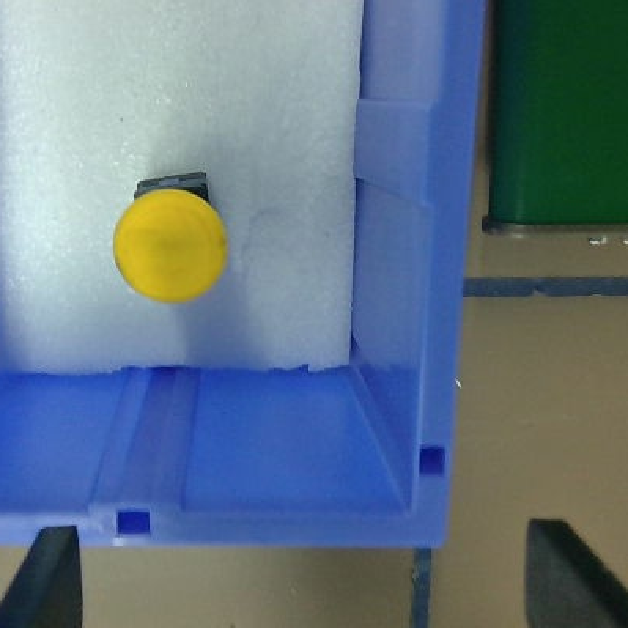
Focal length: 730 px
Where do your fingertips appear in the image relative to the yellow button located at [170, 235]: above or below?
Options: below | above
below

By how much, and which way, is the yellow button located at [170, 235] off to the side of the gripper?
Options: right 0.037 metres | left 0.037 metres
left 0.037 metres

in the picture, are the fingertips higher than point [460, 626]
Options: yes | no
yes

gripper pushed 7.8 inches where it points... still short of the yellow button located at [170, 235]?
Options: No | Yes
No

